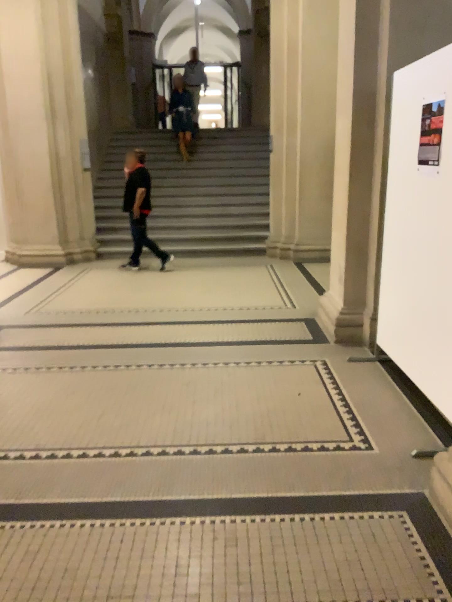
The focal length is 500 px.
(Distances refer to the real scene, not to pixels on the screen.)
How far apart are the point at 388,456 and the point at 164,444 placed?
1.12 meters

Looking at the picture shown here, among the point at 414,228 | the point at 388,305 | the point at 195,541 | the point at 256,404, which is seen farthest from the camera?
the point at 388,305

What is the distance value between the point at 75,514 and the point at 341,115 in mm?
3218

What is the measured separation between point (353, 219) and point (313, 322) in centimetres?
106

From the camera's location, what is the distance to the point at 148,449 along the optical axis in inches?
101

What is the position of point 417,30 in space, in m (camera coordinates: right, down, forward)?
(1.29, -1.78, 3.39)

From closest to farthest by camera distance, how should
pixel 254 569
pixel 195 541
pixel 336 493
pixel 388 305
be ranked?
1. pixel 254 569
2. pixel 195 541
3. pixel 336 493
4. pixel 388 305

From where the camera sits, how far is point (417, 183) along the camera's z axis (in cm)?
278

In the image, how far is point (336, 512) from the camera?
6.80 ft

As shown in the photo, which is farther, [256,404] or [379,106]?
[379,106]

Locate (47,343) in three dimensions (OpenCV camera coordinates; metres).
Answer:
(-1.46, 0.40, 4.12)

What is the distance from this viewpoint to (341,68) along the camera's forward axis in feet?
12.2

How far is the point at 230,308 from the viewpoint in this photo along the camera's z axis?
4.93m

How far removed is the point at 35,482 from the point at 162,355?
5.45ft

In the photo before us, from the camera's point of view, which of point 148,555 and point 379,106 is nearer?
point 148,555

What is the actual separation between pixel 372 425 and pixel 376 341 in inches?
43.0

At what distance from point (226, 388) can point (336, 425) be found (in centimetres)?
82

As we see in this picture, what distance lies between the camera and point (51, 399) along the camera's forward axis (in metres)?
3.14

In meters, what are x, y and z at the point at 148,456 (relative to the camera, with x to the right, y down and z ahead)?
(-0.38, 0.80, 2.49)

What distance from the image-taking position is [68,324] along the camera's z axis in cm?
455

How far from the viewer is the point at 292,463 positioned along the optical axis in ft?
7.90

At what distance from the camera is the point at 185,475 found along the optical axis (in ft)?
7.68

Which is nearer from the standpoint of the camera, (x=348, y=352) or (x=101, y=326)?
(x=348, y=352)
